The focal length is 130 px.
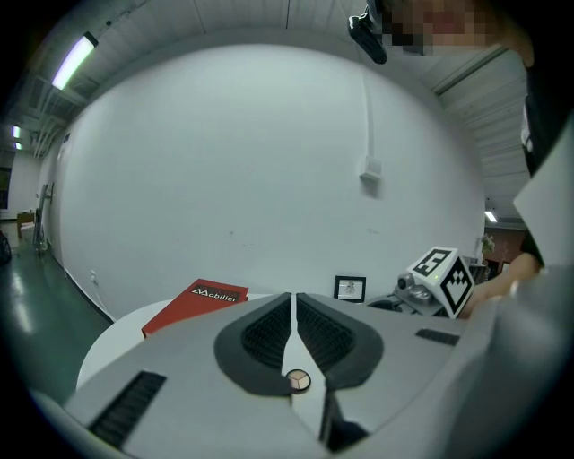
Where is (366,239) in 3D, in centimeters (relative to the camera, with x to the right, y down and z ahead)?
(34.0, 4.7, 54.5)

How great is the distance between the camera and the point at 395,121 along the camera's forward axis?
0.53m

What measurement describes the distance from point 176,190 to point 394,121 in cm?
116.2

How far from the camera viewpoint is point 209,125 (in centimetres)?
45.9

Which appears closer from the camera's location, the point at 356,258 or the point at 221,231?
the point at 221,231

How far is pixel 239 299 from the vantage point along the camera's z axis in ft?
1.10

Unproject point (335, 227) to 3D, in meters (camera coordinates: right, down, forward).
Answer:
(0.191, -0.008, 0.530)

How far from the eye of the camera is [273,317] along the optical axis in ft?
0.27

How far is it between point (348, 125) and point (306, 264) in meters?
0.66

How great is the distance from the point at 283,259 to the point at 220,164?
0.46 m

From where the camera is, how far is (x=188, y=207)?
1.568 ft

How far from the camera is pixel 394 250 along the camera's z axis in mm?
562

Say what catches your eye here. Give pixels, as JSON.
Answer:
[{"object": "round compact", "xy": [296, 381]}]

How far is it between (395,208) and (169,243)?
1049mm

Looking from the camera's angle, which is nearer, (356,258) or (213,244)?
(213,244)

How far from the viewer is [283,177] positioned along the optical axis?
0.50 m

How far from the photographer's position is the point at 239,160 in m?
0.48
